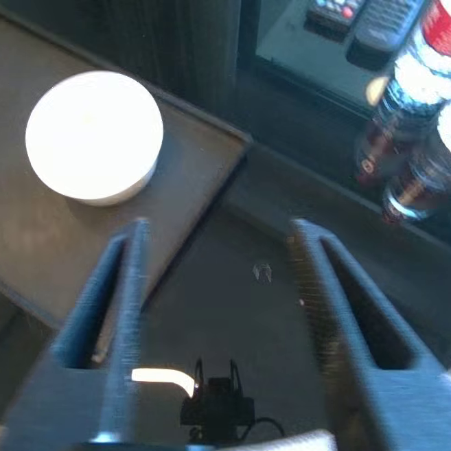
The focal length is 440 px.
**Locate the dish with one point.**
(95, 138)

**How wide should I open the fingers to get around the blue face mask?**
I can't tell, because I don't see any blue face mask.

